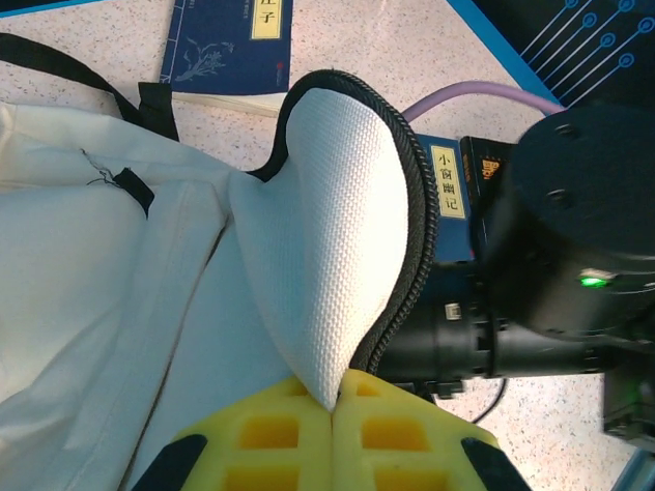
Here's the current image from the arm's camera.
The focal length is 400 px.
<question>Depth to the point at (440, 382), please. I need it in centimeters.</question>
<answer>approximately 17.3 centimeters</answer>
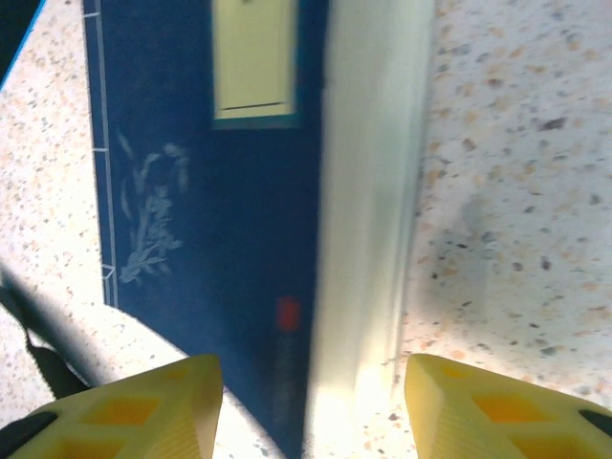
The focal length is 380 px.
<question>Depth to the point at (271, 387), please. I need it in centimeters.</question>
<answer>approximately 13.5 centimeters</answer>
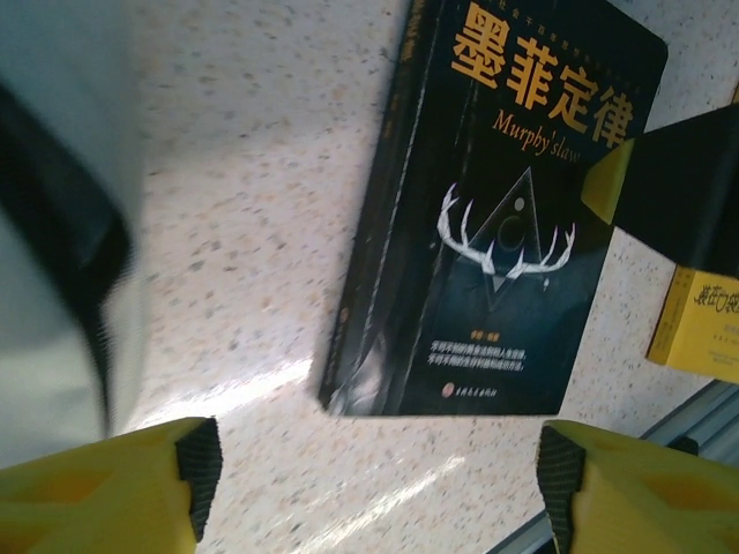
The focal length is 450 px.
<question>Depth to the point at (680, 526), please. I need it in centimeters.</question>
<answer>approximately 5.5 centimeters</answer>
